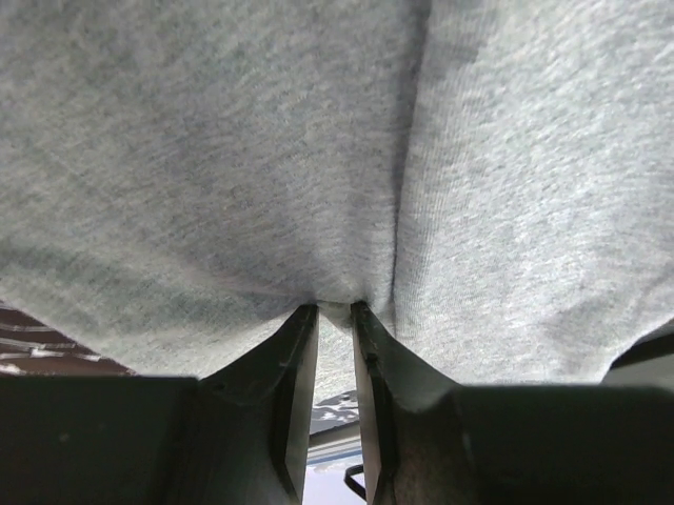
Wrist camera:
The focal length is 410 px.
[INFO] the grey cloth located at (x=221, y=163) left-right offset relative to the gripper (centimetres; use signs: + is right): -2.9
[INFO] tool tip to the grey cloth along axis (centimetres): 0.6
